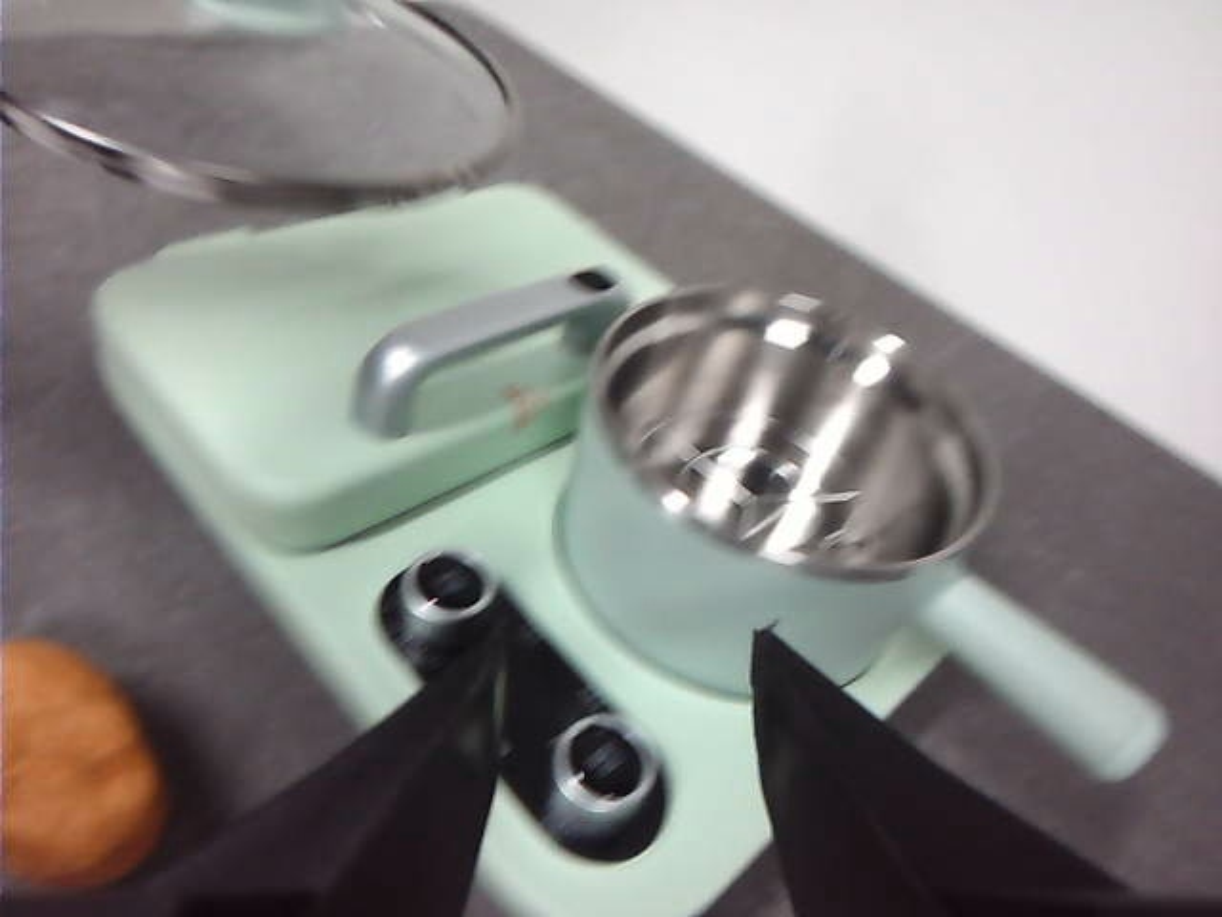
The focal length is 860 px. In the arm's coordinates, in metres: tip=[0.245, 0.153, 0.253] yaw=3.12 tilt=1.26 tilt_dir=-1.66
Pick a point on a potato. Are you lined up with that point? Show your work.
Potato: at (67, 788)
Where the gripper would land if lowered vertically: below the image
Error right in the image ≈ -0.142 m
Error up in the image ≈ 0.065 m
Image right, in the arm's axes = (cos(yaw), sin(yaw)) = (cos(3.12), sin(3.12)) = (-1.000, 0.022)
Image up, in the arm's axes = (-sin(yaw), cos(yaw)) = (-0.022, -1.000)
Move = error right × image right + error up × image up = -0.142 × (-1.000, 0.022) + 0.065 × (-0.022, -1.000) = (0.141, -0.068) m
Target = tip + move = (0.245, 0.153) + (0.141, -0.068) = (0.386, 0.085) m
Length of the move = √(0.141² + (-0.068)²) = 0.157 m
Lined up (within 0.02 m)? 0.157 ≥ 0.02, so no
